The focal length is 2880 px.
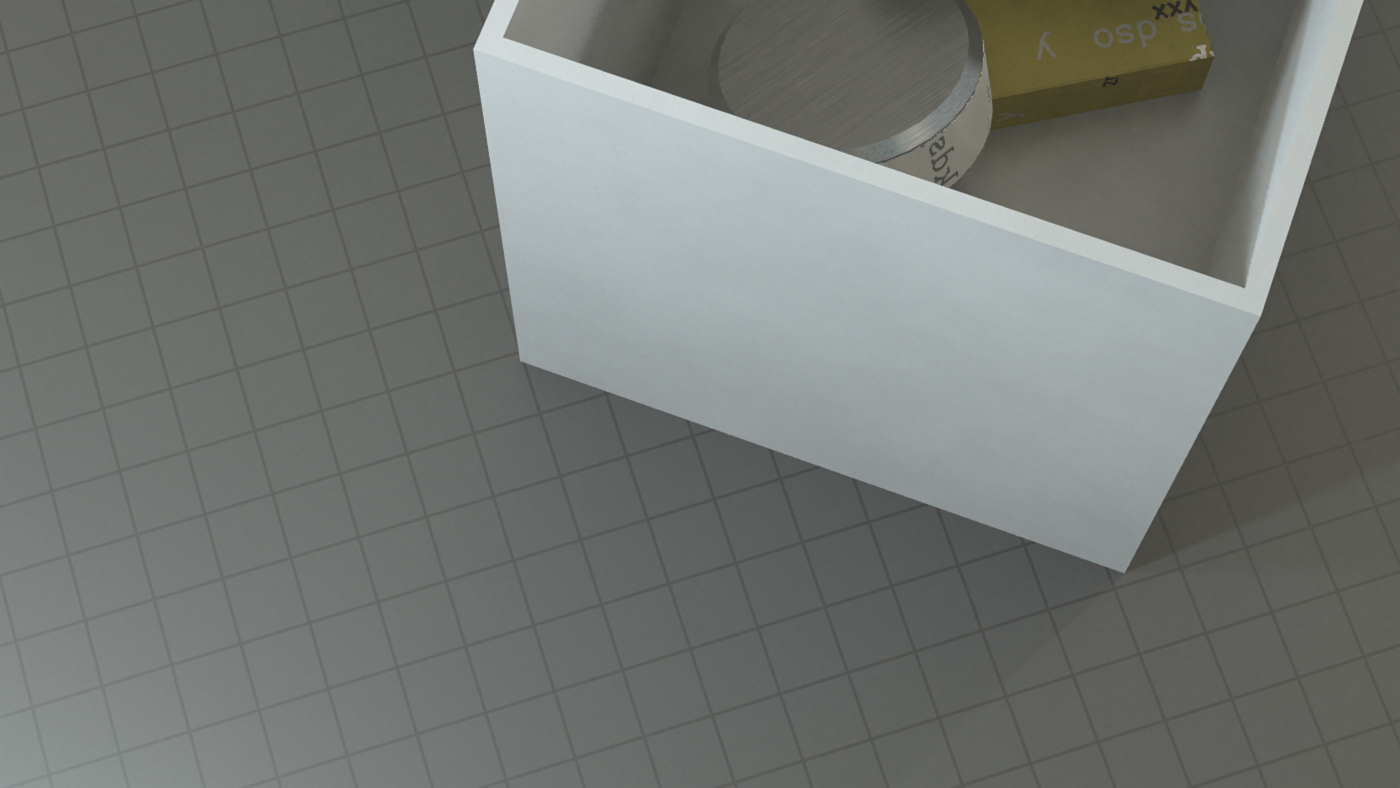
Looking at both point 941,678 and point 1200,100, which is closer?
point 941,678

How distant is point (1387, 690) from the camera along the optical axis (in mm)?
875

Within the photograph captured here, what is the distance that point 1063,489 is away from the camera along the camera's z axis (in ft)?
2.75

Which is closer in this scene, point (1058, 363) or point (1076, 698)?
point (1058, 363)

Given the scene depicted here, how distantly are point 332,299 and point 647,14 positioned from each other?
0.446 feet

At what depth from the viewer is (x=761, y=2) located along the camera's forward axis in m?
0.89

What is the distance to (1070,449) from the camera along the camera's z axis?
2.641 ft

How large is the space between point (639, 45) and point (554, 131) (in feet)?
0.55

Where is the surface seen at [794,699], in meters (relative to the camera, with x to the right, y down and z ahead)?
(0.029, 0.093, 0.872)

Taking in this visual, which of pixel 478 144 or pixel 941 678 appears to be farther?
pixel 478 144

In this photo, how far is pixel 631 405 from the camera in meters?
0.90

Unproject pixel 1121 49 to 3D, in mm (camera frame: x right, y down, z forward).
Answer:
(134, -110, 914)

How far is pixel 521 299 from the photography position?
0.85m

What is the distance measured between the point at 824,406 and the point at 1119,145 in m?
0.16

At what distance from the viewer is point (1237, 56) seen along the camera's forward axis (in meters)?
0.94

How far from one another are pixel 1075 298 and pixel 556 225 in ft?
0.51

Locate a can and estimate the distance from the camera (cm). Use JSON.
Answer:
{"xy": [862, 79], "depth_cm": 86.6}

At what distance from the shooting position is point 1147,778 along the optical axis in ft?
2.84
